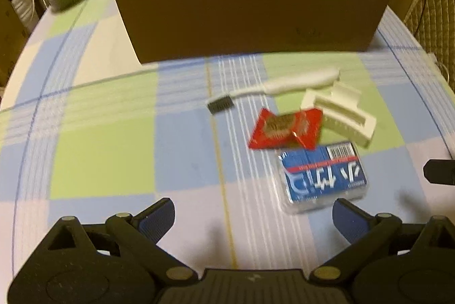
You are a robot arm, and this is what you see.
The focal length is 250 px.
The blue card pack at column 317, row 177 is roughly 0.056 m across.
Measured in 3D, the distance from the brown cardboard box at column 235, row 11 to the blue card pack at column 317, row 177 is 0.210 m.
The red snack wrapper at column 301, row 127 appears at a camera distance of 0.246 m.
